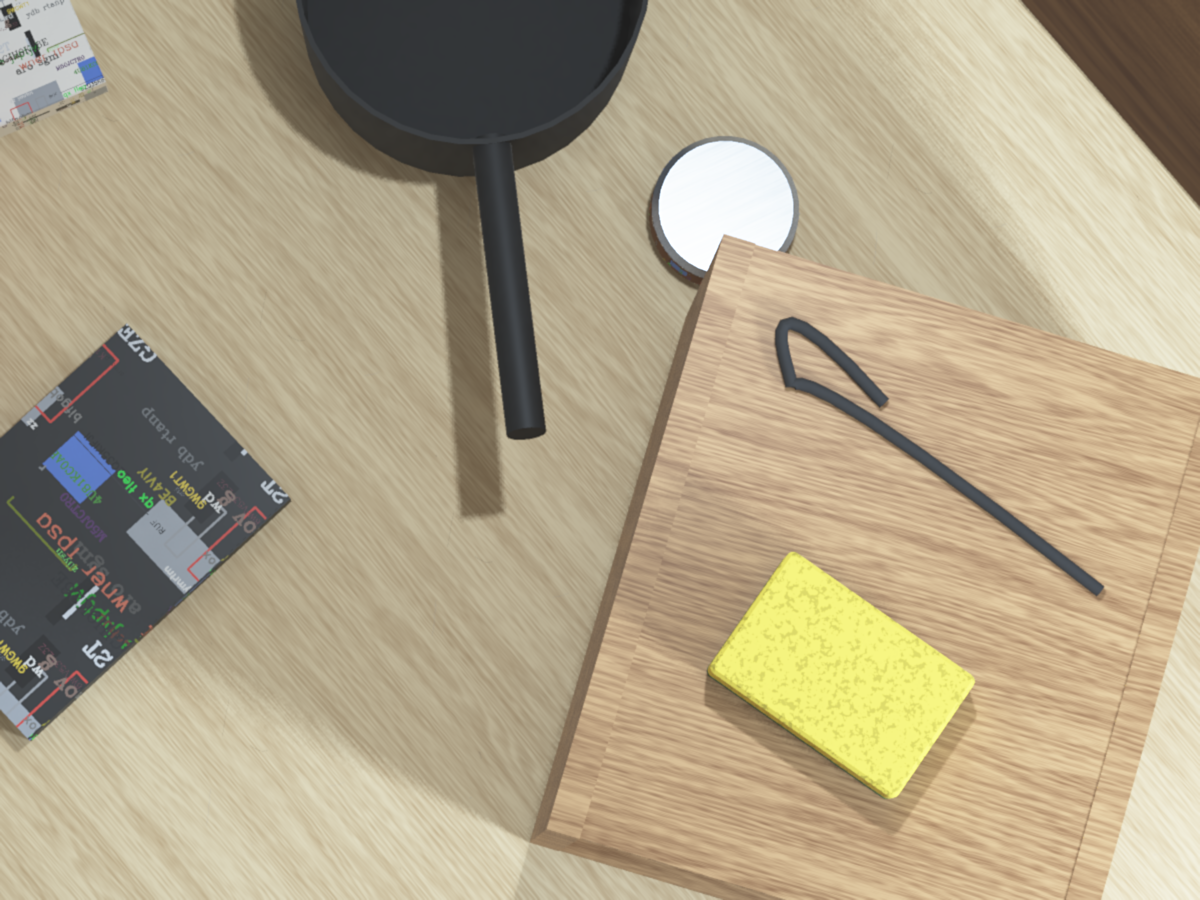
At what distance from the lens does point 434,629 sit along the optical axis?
2387mm

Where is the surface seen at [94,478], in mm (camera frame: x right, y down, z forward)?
(-287, 16, 2370)

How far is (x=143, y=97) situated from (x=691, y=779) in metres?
0.579

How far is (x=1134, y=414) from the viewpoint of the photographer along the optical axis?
2.129 meters

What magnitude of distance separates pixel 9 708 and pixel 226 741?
4.89 inches

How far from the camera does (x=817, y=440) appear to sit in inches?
83.45

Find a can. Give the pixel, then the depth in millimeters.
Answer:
[721, 202], 2388 millimeters

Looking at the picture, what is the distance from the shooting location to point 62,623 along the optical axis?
2.359 metres

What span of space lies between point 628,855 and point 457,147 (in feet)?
1.350

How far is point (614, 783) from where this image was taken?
2.094m

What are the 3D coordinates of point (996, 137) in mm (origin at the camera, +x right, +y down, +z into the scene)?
(232, -183, 2436)

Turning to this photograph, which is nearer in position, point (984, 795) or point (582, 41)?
point (984, 795)

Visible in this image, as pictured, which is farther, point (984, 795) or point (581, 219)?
point (581, 219)

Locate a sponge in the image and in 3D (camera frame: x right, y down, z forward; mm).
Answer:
[840,676], at (120, 113, 2077)

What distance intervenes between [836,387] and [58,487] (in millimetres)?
496

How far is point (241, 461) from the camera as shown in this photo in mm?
2375

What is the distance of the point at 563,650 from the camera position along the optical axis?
238.9 centimetres

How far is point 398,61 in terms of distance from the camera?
7.941 feet
